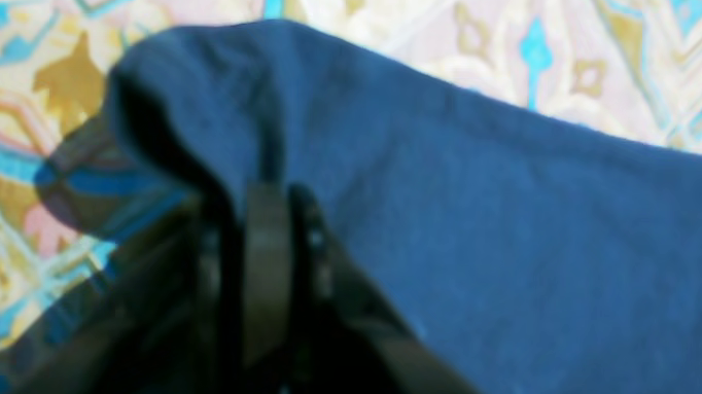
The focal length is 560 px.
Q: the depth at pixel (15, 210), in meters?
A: 0.103 m, roughly.
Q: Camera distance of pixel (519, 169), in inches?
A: Around 6.5 in.
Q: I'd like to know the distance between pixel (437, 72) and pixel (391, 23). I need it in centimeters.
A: roughly 1.8 cm
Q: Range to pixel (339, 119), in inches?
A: It's about 5.2 in away.
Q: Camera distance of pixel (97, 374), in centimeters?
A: I'd say 6.7 cm.
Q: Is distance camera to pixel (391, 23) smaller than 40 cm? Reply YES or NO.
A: YES
